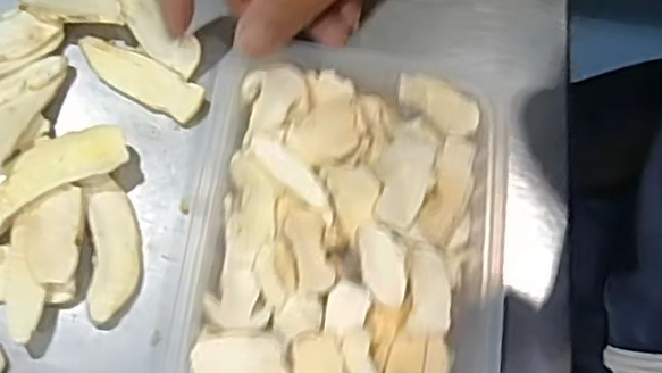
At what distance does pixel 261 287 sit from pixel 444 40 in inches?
5.99

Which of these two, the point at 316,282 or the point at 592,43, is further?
the point at 592,43

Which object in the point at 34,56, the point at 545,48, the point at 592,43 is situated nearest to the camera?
the point at 34,56

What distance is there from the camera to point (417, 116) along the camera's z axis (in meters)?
0.321

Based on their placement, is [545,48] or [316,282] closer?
[316,282]

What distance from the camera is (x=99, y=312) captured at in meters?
0.290

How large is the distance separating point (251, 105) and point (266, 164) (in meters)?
0.028

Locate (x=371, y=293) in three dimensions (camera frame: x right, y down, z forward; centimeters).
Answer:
(1.6, 4.3, 29.5)

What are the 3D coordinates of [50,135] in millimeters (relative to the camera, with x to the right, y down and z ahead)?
(-124, -22, 312)

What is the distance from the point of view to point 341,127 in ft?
1.030

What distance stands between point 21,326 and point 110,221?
0.180 feet

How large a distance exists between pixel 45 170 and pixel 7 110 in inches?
1.40

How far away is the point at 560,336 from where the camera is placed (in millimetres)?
323

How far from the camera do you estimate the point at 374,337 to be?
28.7 centimetres

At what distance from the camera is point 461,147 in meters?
0.319

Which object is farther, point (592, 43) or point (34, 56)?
point (592, 43)

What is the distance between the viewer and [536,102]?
1.148 feet

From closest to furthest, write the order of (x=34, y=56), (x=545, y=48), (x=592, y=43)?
(x=34, y=56)
(x=545, y=48)
(x=592, y=43)

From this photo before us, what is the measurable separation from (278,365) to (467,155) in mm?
119

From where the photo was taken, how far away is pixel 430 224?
0.305 m

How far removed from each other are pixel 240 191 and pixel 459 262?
94mm

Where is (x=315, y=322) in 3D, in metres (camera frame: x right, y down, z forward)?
(-0.007, 0.053, 0.289)

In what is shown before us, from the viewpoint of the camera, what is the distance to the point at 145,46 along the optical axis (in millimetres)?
332
